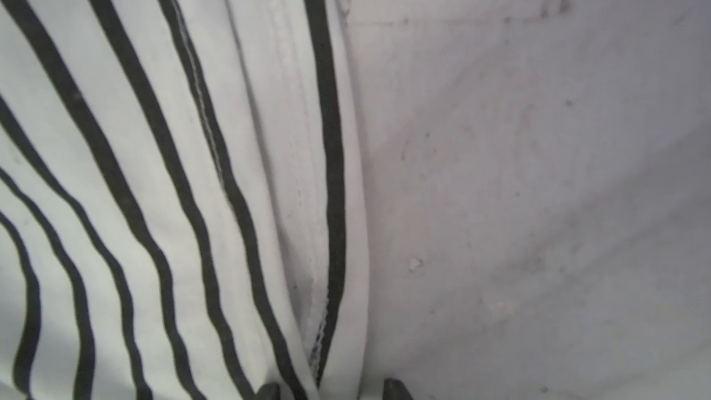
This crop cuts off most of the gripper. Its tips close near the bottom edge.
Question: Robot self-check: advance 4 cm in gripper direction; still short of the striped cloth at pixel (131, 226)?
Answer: No

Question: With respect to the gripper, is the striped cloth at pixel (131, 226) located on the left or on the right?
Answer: Left

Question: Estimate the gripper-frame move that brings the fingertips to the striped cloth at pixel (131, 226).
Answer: 5.8 cm left, 4.6 cm up, 2.0 cm forward

